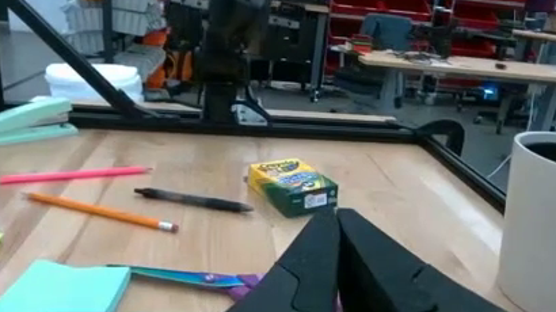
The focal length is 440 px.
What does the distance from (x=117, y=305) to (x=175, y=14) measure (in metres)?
0.357

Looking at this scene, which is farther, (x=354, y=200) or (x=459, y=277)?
(x=354, y=200)

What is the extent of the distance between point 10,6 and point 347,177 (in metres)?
0.547

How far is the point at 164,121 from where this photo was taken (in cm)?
73.0

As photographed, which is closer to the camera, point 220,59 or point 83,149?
point 83,149

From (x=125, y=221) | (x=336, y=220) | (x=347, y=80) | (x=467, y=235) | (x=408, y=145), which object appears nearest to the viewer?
(x=336, y=220)

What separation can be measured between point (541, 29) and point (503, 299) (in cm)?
434.8

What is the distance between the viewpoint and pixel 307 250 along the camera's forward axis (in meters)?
0.080

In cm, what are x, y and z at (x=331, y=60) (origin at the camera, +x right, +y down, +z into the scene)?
(57.4, -102.3, 466.6)

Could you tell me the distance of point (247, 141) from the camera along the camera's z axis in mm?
730

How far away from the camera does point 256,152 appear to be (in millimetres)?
685

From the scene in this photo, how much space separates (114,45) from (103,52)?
0.082 m

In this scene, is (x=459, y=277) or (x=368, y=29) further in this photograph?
(x=368, y=29)

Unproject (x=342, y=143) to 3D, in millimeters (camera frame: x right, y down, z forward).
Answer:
(113, -23, 764)

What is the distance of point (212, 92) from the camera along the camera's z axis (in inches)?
28.86

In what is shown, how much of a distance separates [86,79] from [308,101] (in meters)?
3.933

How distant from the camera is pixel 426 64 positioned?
2.504 m

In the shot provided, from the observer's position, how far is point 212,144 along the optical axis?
0.701 m

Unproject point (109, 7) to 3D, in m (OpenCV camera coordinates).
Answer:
(-0.965, -0.851, 2.520)

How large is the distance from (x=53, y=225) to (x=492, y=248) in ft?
1.504

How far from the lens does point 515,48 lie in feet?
12.843

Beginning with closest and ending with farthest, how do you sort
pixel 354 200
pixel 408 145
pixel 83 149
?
pixel 354 200 < pixel 83 149 < pixel 408 145

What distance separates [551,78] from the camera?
2.496 m
